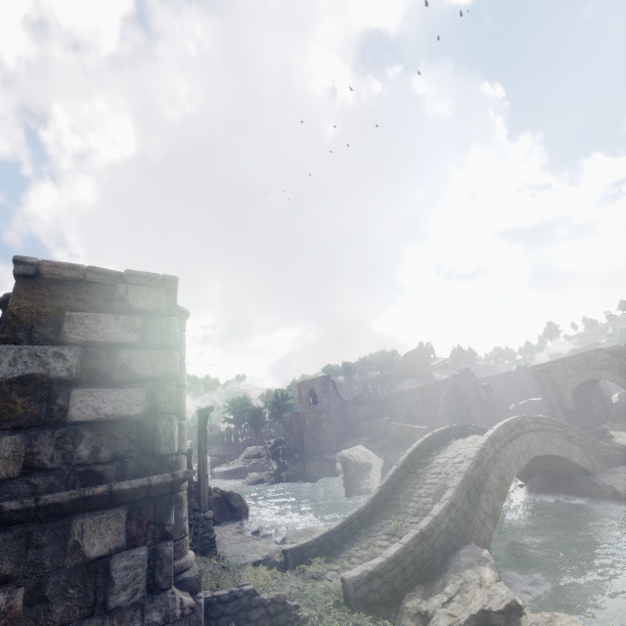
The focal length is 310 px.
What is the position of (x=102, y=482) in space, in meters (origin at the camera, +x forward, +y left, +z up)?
(4.75, 3.20, -2.58)

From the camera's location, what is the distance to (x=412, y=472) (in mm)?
14242

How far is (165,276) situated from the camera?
6453 millimetres

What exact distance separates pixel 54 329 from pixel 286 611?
670 cm

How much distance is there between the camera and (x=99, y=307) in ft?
18.6

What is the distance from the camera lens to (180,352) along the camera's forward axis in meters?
6.71

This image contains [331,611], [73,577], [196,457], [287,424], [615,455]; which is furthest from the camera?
[196,457]

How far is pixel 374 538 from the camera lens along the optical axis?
11.3 metres

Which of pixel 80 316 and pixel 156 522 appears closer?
pixel 156 522

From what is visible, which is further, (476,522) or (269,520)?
(269,520)

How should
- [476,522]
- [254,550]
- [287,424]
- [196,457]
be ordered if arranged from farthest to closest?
[196,457] > [287,424] > [254,550] > [476,522]

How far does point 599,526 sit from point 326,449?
124ft

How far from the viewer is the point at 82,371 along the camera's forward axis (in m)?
5.18

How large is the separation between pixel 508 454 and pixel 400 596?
278 inches

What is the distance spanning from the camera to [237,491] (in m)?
36.4

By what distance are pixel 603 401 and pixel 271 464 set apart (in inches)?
1725

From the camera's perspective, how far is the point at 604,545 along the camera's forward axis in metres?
12.6

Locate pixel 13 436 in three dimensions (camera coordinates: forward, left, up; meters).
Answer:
(4.43, 4.25, -1.75)

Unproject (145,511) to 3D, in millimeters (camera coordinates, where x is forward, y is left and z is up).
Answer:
(4867, 2609, -3080)

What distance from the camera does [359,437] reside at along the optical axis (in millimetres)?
47156

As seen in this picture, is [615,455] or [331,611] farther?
[615,455]

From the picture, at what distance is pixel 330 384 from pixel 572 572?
41226mm

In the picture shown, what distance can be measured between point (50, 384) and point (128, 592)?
3221 mm
